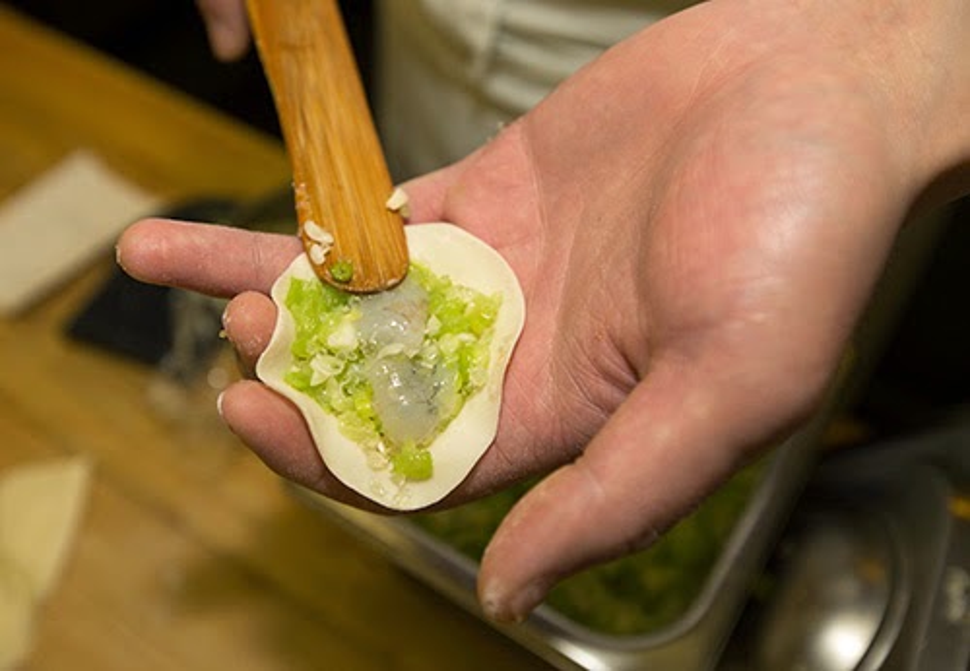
In the comparison between the point at column 569, row 49 and the dumpling filling near column 392, row 361, the closer to the camera is the dumpling filling near column 392, row 361.
The direct distance between the dumpling wrapper near column 472, row 415 and the dumpling filling near column 392, row 361 works out to 2.7 centimetres.
The Euclidean distance from the point at column 784, row 270 to the point at column 328, row 101 measures 15.7 centimetres.
The distance of the point at column 569, row 49 from the point at column 507, row 334 is about 12.9 centimetres.
